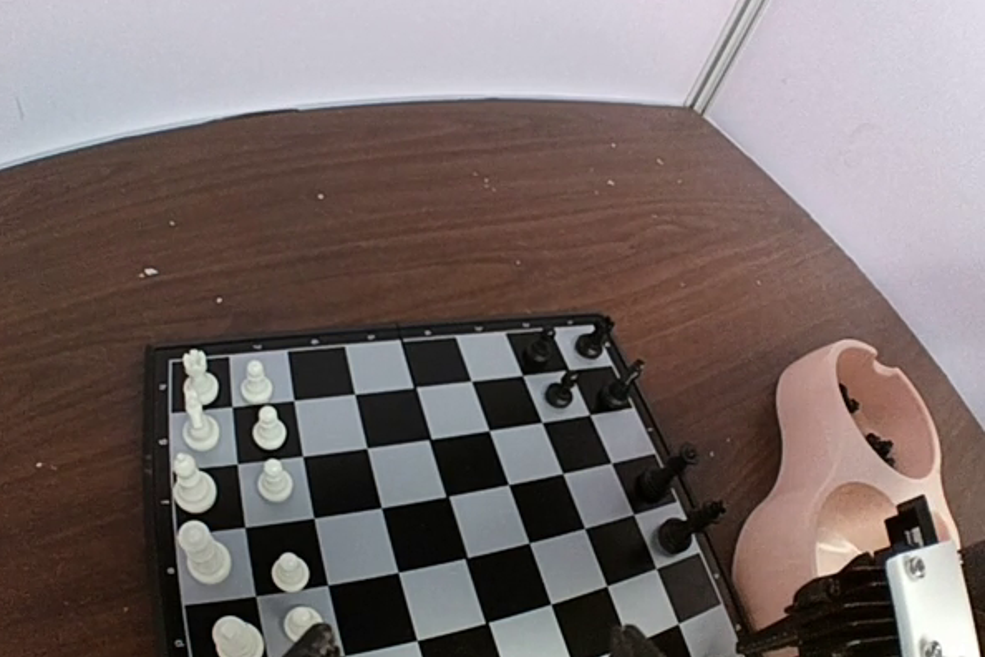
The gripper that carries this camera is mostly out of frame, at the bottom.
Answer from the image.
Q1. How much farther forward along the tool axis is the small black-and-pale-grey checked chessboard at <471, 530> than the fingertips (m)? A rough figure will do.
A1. 0.14 m from the fingertips.

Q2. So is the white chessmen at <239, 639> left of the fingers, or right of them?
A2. left

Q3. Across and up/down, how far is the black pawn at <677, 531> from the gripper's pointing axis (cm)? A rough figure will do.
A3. In the tool frame, pointing the fingers straight at the black pawn at <677, 531> calls for a shift of 11 cm to the right and 10 cm down.

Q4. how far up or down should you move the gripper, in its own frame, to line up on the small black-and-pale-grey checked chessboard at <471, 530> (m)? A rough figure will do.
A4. Move the gripper 0.09 m down.

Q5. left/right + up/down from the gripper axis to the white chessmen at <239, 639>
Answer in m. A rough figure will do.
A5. Move the gripper 0.09 m to the left and 0.09 m down.

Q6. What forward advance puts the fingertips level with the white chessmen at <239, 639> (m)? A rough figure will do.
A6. Looks like 0.06 m.

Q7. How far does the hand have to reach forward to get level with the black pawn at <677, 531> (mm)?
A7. I'd say 147 mm.

